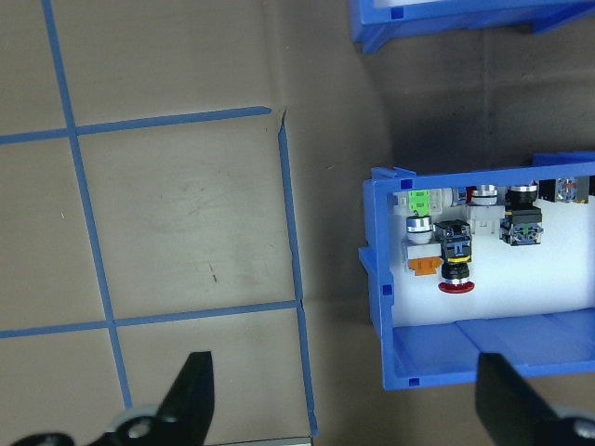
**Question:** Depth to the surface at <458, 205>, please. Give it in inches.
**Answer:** 18.5in.

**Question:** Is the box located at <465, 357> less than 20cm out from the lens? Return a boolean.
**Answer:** False

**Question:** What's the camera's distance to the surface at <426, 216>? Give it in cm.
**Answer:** 46.2cm.

